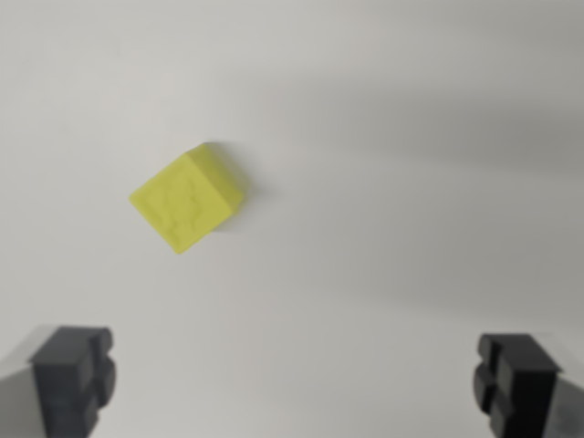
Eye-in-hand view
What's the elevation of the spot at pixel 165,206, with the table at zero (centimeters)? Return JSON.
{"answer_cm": 5.1}

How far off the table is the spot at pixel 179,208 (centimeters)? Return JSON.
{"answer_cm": 5.1}

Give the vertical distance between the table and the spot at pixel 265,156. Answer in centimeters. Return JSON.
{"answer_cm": 0.0}

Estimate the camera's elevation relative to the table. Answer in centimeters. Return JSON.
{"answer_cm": 36.6}

